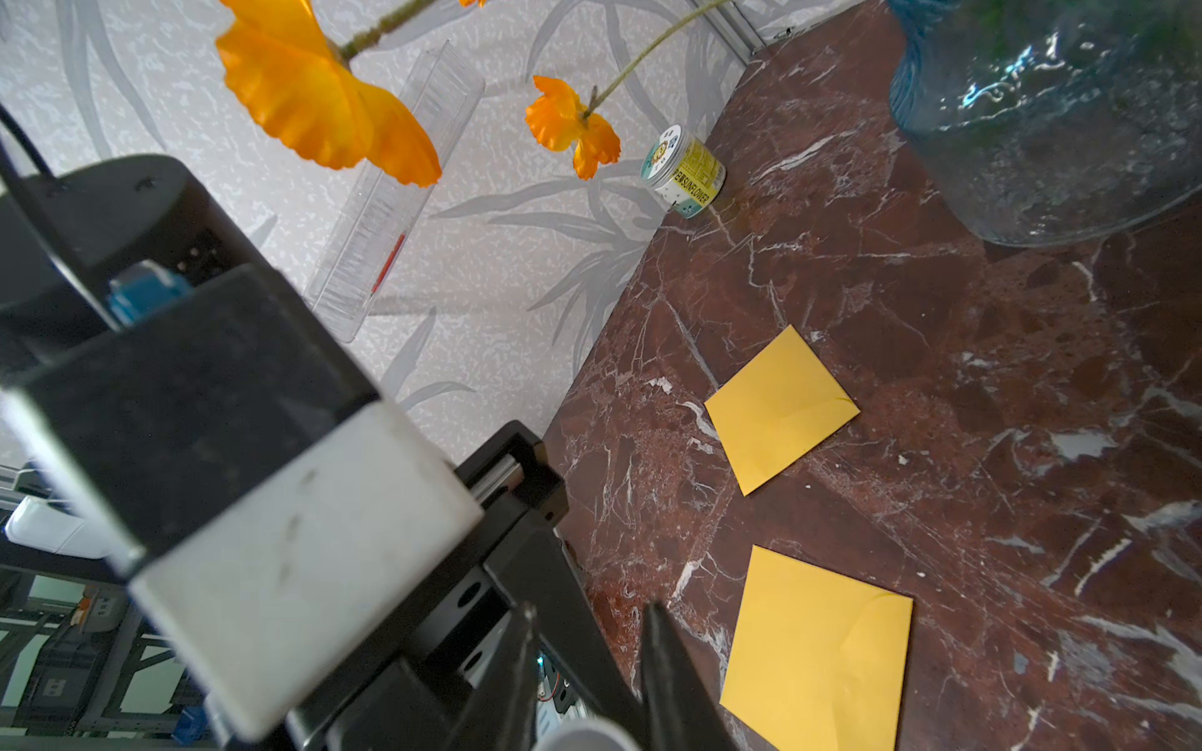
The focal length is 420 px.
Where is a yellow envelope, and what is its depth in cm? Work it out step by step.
Pixel: (816, 671)
Edges: (733, 641), (902, 677)
Size in pixels = √((902 − 733)² + (677 − 641)²) = 173 px
True size ≈ 10.8 cm
Distance from the camera = focal length × true size ÷ size in pixels = 420 × 10.8 ÷ 173 = 26.2 cm
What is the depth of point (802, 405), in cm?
35.0
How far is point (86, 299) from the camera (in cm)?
9.5
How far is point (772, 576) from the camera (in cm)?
31.8
